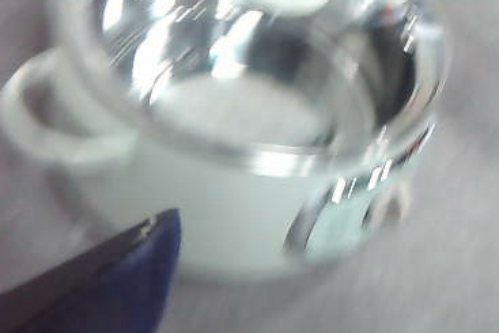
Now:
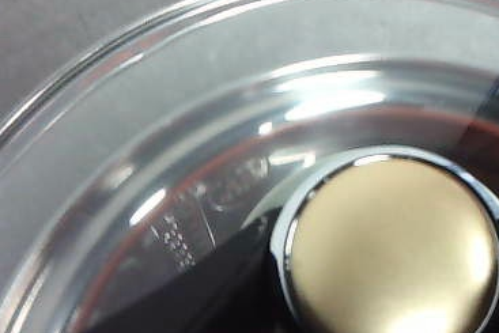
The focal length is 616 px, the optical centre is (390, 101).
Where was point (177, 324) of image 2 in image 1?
on the gripper
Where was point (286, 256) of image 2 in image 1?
moved
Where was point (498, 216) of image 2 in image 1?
moved
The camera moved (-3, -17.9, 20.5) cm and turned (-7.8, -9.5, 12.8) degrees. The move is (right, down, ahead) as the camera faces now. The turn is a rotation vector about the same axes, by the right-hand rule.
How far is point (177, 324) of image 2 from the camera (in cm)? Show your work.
Match in image 1: it moves with the camera, so can't triangulate
Depth ≈ 8.4 cm
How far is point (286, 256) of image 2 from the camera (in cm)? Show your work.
Match in image 1: it moved, so can't triangulate
Depth ≈ 10.9 cm
